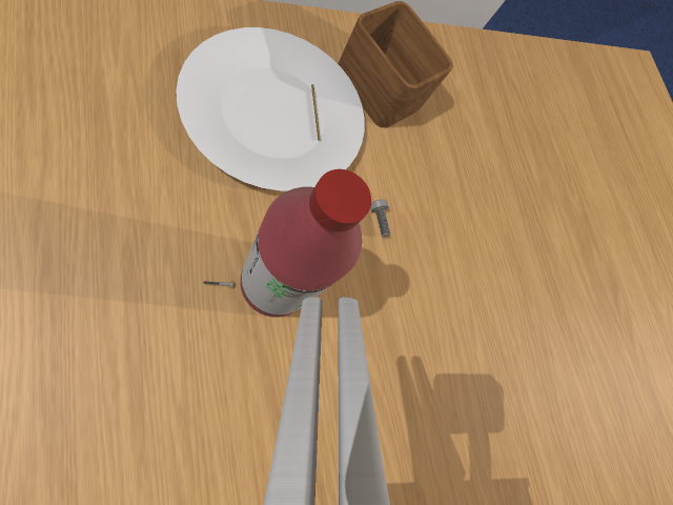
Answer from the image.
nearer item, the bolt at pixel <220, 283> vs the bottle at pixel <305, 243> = bottle
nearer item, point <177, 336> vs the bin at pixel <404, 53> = point <177, 336>
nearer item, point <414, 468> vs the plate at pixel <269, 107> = point <414, 468>
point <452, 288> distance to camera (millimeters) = 439
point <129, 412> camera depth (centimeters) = 31.3
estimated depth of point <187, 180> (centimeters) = 38.2
